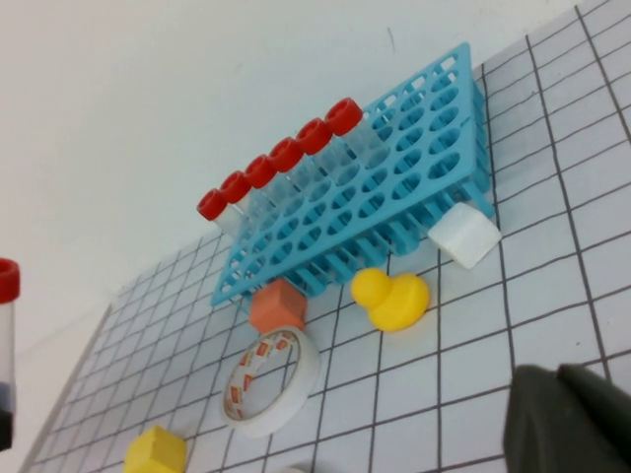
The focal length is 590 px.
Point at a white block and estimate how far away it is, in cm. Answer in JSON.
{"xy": [463, 234], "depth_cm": 40.7}
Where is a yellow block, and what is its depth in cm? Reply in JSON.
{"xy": [159, 452], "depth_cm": 47.5}
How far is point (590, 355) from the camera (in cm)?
31.7
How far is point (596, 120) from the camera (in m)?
0.43
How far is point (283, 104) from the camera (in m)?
0.70
